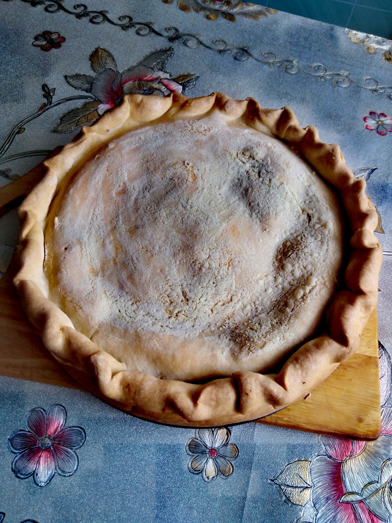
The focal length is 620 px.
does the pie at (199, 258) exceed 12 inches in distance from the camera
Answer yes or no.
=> yes
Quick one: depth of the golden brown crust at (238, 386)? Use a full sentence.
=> Seen from the camera, the golden brown crust at (238, 386) lies at a depth of 17.6 inches.
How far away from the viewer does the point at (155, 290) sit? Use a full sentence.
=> The estimated depth of the point at (155, 290) from the camera is 19.6 inches.
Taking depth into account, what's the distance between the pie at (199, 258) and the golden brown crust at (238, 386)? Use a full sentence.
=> A string stretched from the pie at (199, 258) to the golden brown crust at (238, 386) would measure 4.5 inches.
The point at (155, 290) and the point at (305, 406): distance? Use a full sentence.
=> Measured in 3D, the distance from the point at (155, 290) to the point at (305, 406) is 6.0 inches.
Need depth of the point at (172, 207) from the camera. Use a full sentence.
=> The estimated depth of the point at (172, 207) from the camera is 20.9 inches.
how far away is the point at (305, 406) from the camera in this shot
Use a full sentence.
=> The distance from the camera to the point at (305, 406) comes out to 19.6 inches.
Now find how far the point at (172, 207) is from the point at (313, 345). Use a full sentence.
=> The point at (313, 345) and the point at (172, 207) are 6.6 inches apart.
